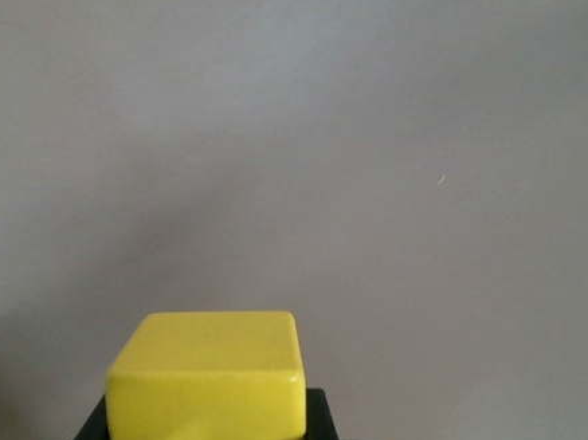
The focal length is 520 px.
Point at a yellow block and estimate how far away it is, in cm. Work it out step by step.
Pixel: (207, 393)
Edge pixels: (110, 428), (305, 428)
Size in the image = 305 - 110 = 195 px
Real size ≈ 5.0 cm
Depth = focal length × real size / size in the image = 520 × 5.0 / 195 = 13.3 cm
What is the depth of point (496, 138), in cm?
47.9
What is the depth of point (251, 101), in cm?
46.0
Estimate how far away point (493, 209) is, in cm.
49.4
